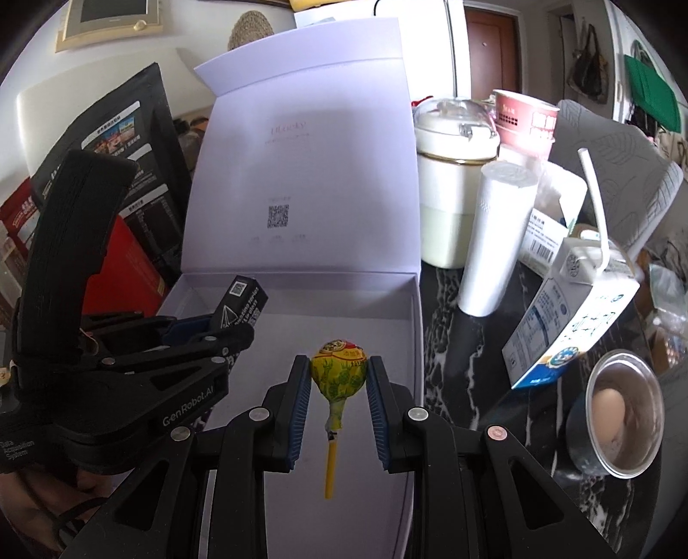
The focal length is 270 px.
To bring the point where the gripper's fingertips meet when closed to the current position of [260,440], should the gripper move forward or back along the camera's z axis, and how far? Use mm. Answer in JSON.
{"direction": "back", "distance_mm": 63}

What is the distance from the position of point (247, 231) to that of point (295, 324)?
0.094 meters

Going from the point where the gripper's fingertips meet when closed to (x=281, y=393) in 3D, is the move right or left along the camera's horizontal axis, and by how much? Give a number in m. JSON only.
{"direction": "left", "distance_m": 0.021}

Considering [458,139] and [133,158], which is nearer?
[458,139]

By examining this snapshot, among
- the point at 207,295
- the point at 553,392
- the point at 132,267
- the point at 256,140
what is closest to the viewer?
the point at 553,392

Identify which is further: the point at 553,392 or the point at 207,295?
the point at 207,295

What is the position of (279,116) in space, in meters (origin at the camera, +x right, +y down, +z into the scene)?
(-0.057, -0.171, 0.210)

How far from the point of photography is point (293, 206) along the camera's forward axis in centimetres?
20.4

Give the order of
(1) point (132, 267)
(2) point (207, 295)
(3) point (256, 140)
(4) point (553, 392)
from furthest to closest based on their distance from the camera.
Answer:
1. (2) point (207, 295)
2. (3) point (256, 140)
3. (1) point (132, 267)
4. (4) point (553, 392)

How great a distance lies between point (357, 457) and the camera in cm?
15.5

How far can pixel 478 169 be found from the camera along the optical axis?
17.2cm

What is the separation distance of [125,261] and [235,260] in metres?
0.101

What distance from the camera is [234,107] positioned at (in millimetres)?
226

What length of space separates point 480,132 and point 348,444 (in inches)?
9.63

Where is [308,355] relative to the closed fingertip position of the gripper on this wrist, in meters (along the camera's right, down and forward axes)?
(-0.026, 0.015, 0.087)

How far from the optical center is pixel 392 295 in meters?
0.204

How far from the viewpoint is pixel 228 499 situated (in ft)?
0.135

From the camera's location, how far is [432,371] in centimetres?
19.3

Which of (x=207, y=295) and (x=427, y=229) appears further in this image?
(x=207, y=295)

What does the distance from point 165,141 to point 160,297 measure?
0.156 metres

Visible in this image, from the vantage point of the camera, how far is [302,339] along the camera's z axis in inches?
8.96

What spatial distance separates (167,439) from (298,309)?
18.4 cm

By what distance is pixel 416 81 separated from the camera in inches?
21.94

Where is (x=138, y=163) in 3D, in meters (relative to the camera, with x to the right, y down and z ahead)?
(-0.202, -0.133, 0.187)

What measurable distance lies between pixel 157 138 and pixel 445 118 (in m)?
0.264

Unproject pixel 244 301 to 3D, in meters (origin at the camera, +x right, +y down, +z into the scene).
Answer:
(-0.066, 0.005, 0.177)

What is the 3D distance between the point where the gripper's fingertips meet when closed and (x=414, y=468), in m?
0.071
